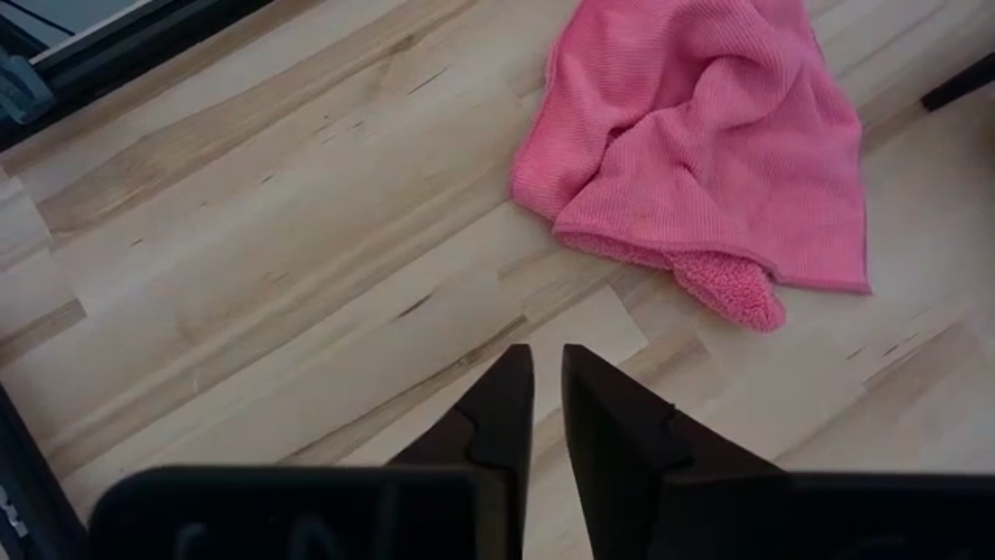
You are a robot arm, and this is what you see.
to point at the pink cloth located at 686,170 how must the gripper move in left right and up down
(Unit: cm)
8.8 centimetres right, 2.2 centimetres up
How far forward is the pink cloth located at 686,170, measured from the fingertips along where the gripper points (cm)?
Approx. 17.7 centimetres
